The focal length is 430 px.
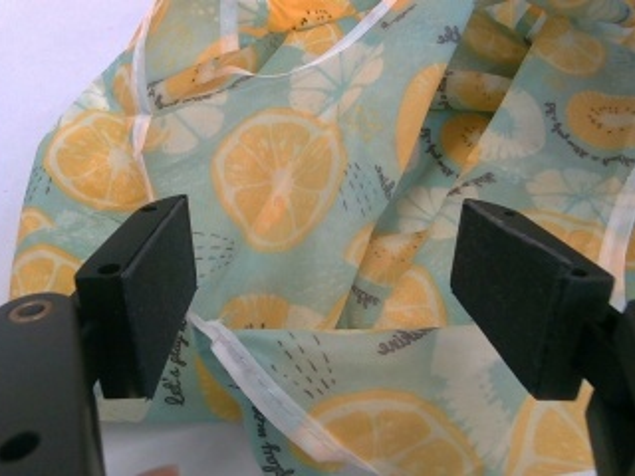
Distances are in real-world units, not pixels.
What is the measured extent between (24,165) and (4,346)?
155mm

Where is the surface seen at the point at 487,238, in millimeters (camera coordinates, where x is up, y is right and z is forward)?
(0, 35, 90)

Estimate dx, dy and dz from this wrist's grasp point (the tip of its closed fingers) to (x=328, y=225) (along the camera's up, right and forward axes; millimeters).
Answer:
(0, 4, 46)

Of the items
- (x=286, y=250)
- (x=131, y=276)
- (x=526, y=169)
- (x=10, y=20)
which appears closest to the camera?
(x=131, y=276)

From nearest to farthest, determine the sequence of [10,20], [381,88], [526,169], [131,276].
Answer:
[131,276] → [381,88] → [526,169] → [10,20]

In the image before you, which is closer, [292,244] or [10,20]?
[292,244]

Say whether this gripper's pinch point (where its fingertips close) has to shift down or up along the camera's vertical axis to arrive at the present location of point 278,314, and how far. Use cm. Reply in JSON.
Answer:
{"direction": "down", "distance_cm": 3.0}

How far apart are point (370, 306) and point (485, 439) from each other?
66 millimetres

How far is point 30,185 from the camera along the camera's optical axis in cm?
15.7

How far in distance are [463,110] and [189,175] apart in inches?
5.95

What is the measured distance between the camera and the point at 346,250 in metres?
0.152

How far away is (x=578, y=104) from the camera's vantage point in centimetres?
21.6

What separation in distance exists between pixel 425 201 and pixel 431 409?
0.115m

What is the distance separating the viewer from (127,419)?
12.9 cm

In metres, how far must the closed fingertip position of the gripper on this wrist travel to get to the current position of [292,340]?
0.030

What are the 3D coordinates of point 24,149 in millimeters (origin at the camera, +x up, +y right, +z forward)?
(39, -130, 184)

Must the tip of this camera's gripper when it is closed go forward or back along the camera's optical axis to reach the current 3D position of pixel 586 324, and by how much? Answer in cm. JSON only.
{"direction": "back", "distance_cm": 3.4}

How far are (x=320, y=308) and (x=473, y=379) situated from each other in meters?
0.054

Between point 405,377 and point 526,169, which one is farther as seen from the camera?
point 526,169

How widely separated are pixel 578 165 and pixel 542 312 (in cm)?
14.9

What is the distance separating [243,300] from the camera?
14.1cm

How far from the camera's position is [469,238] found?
3.79 inches

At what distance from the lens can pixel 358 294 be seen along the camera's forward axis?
0.166 m

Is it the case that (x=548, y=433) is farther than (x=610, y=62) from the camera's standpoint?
No

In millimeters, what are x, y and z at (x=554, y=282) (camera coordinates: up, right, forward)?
(-7, 39, 73)

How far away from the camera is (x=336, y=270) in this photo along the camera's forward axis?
5.89 inches

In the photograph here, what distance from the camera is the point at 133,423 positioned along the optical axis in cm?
13.9
